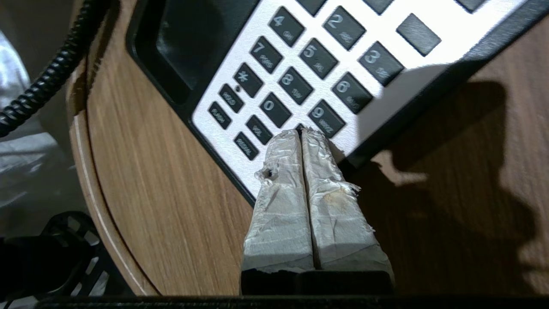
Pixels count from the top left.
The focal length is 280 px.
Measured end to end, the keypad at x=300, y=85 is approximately 1.3 centimetres.
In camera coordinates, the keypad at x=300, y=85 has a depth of 11.4 centimetres.
